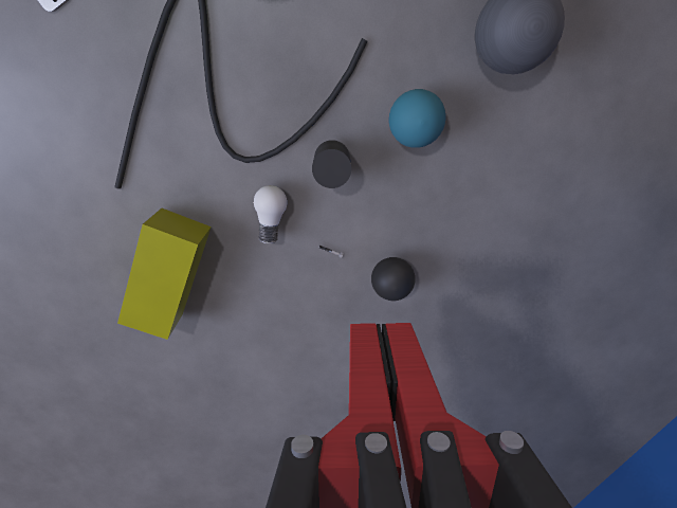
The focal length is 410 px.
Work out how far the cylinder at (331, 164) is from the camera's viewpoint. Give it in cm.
Depth: 31.4 cm.
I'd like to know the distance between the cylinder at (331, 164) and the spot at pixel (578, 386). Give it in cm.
Around 37.4 cm, point to point.
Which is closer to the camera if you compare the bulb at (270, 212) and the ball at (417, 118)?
the ball
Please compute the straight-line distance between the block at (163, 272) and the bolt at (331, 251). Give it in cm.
That's roughly 14.6 cm.
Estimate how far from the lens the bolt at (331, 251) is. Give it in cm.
That's 38.3 cm.
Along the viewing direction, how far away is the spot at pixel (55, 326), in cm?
I'd estimate 42.1 cm.
